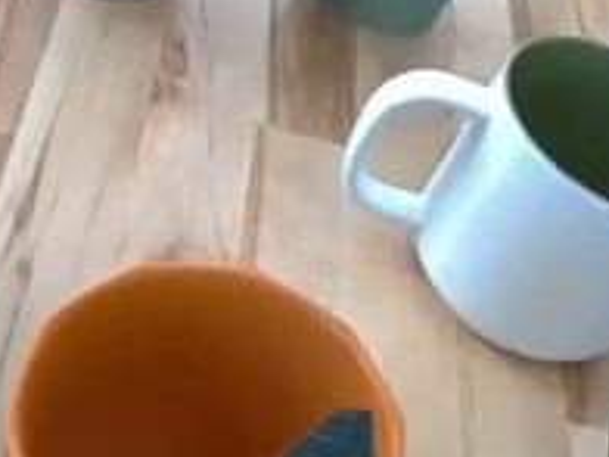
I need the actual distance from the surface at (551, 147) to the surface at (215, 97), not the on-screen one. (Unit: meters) 0.142 m
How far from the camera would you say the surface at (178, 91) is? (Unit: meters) 0.432 m
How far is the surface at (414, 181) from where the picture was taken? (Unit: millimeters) 440 mm
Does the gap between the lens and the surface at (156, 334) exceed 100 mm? yes
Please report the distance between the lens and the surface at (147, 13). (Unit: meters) 0.460 m
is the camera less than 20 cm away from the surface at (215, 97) no
